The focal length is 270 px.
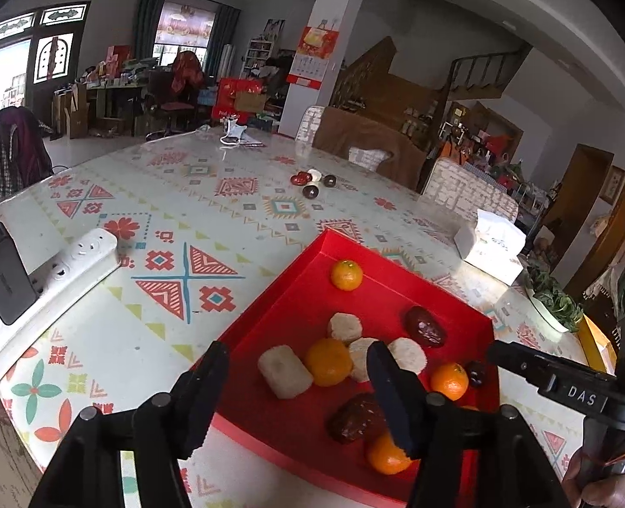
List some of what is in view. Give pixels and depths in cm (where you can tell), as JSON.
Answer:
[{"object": "tissue box", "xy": [492, 248], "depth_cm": 41.6}, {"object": "red tray", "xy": [283, 287]}, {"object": "white power strip", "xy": [43, 298]}, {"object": "pale chunk", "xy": [285, 371], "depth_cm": 15.7}]

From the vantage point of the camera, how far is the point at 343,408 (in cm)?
15.2

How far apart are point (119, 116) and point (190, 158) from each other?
3612mm

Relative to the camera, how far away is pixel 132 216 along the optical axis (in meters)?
0.280

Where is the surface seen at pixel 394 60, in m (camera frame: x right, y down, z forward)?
(1.468, -3.407, 3.621)

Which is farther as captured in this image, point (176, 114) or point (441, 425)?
point (176, 114)

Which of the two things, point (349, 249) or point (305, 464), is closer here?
point (305, 464)

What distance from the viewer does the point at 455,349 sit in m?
0.252

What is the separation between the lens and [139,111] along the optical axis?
2.502m

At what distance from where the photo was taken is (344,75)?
9.635 ft

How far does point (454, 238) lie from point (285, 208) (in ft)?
1.183

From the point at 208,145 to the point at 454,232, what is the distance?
1.984 ft

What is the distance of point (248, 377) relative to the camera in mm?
170

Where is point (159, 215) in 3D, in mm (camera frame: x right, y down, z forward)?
(-192, -52, 297)

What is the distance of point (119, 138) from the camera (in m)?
2.480

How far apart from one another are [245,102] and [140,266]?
2614 millimetres

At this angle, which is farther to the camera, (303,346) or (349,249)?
(349,249)

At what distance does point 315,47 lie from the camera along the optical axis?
1.984 m
